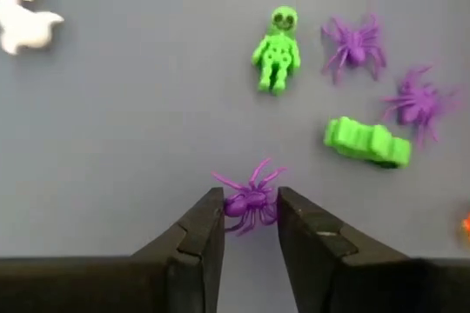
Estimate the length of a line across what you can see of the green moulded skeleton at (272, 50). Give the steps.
True span ≈ 1.9 cm
Edge pixels: (253, 52), (299, 49)
Apparent span = √((299 - 253)² + (52 - 49)²) = 46 px
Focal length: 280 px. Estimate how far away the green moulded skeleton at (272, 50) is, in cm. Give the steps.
Depth = focal length · true span / apparent span = 280 · 1.9 / 46 = 11.6 cm
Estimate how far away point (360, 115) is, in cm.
12.2
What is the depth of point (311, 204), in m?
0.09
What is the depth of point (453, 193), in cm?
11.7
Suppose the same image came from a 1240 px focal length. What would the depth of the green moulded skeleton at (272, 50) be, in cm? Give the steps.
Depth = focal length · true span / apparent span = 1240 · 1.9 / 46 = 51.2 cm
